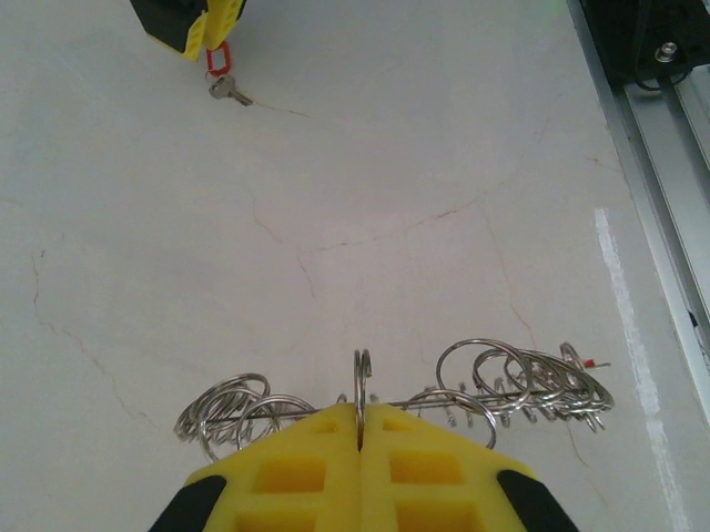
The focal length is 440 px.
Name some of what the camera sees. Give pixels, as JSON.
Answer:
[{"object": "keyring", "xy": [362, 382]}]

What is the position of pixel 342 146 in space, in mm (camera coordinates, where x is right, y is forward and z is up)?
(-11, 348, 94)

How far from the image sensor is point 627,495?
0.734 feet

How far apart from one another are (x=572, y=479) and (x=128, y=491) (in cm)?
28.0

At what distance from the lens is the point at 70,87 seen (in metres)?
0.468

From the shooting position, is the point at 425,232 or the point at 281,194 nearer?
the point at 425,232

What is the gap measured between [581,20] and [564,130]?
103mm

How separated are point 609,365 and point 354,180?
0.209 metres

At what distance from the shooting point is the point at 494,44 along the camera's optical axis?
34.4 centimetres

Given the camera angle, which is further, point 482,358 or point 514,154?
point 514,154

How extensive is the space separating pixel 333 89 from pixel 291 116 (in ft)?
0.141

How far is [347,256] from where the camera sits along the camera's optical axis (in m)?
0.312

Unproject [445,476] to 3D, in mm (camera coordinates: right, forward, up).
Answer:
(15, 71, -34)

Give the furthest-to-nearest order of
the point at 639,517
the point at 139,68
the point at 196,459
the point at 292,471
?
the point at 139,68 → the point at 196,459 → the point at 639,517 → the point at 292,471

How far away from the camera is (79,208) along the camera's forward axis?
1.309ft

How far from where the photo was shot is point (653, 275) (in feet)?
0.844

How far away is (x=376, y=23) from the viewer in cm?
38.5

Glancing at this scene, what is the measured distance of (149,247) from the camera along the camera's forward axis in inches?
14.24
